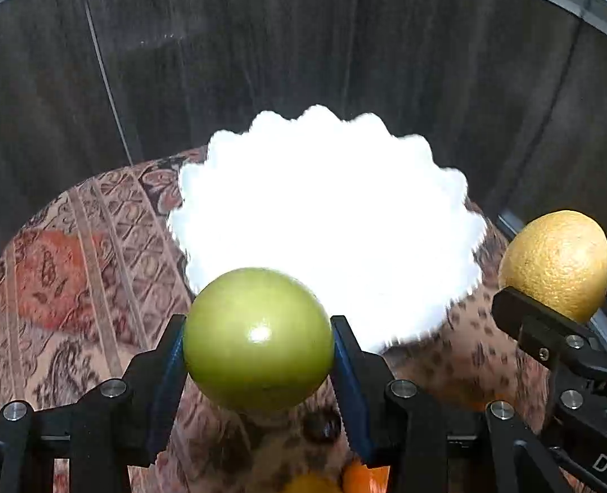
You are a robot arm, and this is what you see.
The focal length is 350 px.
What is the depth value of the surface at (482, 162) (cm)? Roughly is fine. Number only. 47
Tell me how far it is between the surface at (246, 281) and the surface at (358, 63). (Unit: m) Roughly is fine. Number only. 0.62
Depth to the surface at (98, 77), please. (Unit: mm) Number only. 366
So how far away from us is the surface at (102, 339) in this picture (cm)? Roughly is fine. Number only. 26
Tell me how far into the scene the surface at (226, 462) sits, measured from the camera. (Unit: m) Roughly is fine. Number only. 0.21
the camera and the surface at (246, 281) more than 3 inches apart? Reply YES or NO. YES.
